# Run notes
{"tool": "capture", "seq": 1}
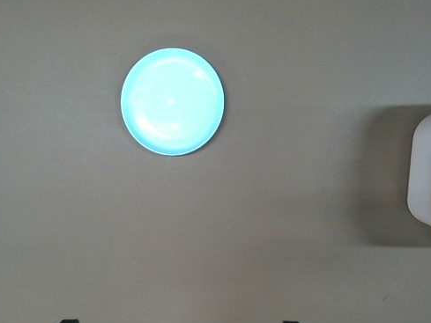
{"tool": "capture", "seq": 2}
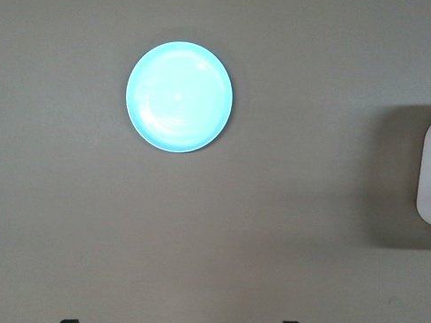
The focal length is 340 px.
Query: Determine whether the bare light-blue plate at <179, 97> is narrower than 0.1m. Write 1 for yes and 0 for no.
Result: 0
